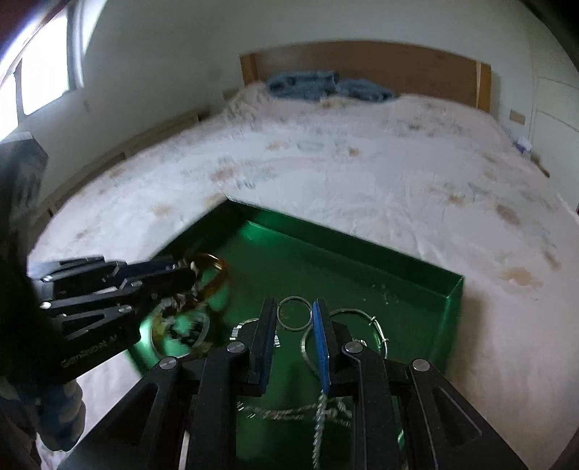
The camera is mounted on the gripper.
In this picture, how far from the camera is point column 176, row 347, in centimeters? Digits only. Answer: 16.8
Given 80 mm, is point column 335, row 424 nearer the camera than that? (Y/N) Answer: N
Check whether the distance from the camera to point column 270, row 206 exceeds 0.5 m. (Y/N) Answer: N
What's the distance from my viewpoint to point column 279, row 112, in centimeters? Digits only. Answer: 104.0
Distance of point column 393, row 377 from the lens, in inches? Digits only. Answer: 2.5
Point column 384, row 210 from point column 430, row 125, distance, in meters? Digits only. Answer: 0.782
